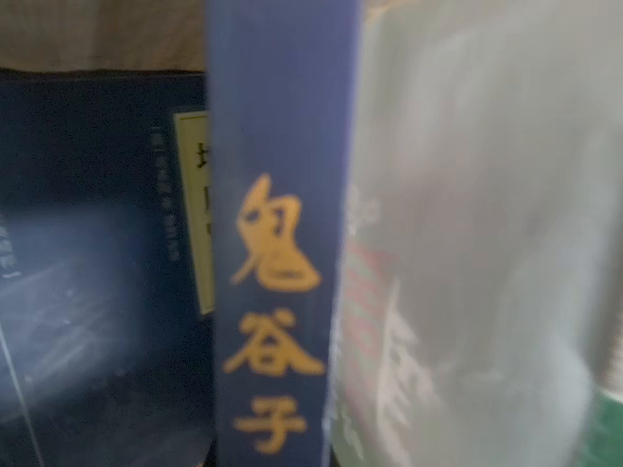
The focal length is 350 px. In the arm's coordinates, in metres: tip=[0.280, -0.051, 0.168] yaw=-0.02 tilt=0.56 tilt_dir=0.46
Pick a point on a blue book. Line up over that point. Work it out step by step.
Blue book: pixel (44, 180)
Spot straight below the gripper: (183, 291)
Error right in the image ≈ -0.050 m
Error up in the image ≈ 0.053 m
Image right, in the arm's axes = (cos(yaw), sin(yaw)) = (cos(-0.02), sin(-0.02)) = (1.000, -0.020)
Image up, in the arm's axes = (-sin(yaw), cos(yaw)) = (0.020, 1.000)
Move = error right × image right + error up × image up = -0.050 × (1.000, -0.020) + 0.053 × (0.020, 1.000) = (-0.049, 0.054) m
Goal = tip + move = (0.280, -0.051) + (-0.049, 0.054) = (0.231, 0.003) m
Length of the move = √((-0.049)² + 0.054²) = 0.073 m
Lined up before moving (within 0.02 m)? 0.073 ≥ 0.02, so no
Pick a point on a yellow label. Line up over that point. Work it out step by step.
Yellow label: pixel (191, 123)
Spot straight below the gripper: (183, 291)
Error right in the image ≈ 0.008 m
Error up in the image ≈ 0.072 m
Image right, in the arm's axes = (cos(yaw), sin(yaw)) = (cos(-0.02), sin(-0.02)) = (1.000, -0.020)
Image up, in the arm's axes = (-sin(yaw), cos(yaw)) = (0.020, 1.000)
Move = error right × image right + error up × image up = 0.008 × (1.000, -0.020) + 0.072 × (0.020, 1.000) = (0.009, 0.072) m
Goal = tip + move = (0.280, -0.051) + (0.009, 0.072) = (0.289, 0.021) m
Length of the move = √(0.009² + 0.072²) = 0.073 m
Lined up before moving (within 0.02 m)? 0.073 ≥ 0.02, so no
